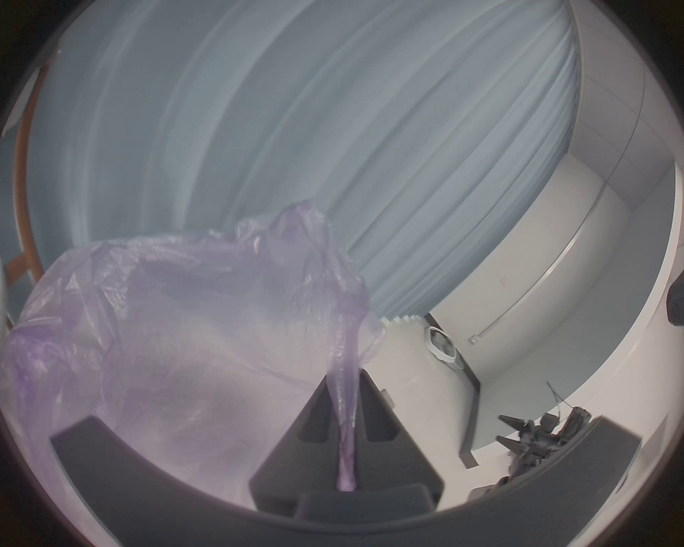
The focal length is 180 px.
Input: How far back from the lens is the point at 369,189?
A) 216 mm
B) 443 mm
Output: B
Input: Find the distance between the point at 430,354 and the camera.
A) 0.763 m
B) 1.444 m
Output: B
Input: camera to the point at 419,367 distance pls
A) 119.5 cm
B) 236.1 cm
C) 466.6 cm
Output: A
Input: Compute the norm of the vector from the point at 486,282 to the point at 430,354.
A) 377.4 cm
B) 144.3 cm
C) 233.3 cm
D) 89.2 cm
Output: D
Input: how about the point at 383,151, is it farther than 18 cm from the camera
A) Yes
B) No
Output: A
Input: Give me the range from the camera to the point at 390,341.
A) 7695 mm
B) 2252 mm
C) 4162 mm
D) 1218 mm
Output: D
